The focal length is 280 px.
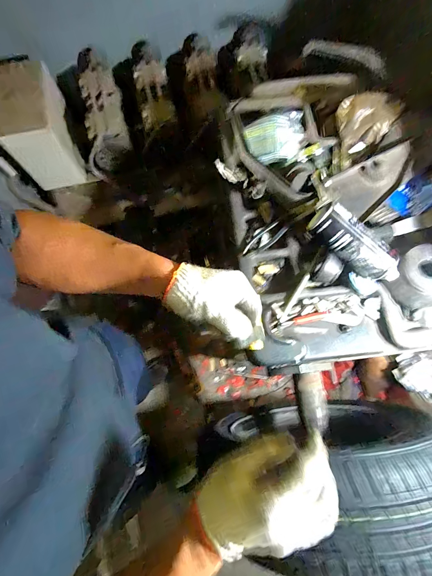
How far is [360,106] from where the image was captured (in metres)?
0.59

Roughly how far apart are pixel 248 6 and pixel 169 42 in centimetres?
30.1

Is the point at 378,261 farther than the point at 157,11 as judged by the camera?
No

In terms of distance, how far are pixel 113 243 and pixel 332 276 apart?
407 mm

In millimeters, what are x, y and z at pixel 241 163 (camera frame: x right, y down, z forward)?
(58, -282, 632)

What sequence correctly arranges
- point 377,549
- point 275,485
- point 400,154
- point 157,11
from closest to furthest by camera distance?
point 275,485, point 377,549, point 400,154, point 157,11

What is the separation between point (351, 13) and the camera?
87.6 cm

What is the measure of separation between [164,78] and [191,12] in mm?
258

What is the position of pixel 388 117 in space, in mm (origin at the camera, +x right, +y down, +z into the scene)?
(368, -365, 597)

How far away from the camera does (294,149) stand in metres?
0.64

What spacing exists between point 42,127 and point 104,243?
710mm

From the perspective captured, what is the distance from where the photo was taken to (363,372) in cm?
120.7

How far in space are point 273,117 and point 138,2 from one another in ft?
2.16

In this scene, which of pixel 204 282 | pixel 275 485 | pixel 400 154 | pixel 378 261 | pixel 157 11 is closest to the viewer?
pixel 275 485

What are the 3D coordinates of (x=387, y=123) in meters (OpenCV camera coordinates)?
(0.366, -0.351, 0.596)

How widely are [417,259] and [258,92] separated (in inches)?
21.57

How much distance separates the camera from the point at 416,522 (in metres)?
0.37

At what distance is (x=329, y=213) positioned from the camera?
494mm

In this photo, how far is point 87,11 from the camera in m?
0.83

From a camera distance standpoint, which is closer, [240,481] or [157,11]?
[240,481]

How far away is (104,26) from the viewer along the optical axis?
913mm

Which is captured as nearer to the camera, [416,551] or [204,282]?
[204,282]

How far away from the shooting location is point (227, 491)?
27.5cm
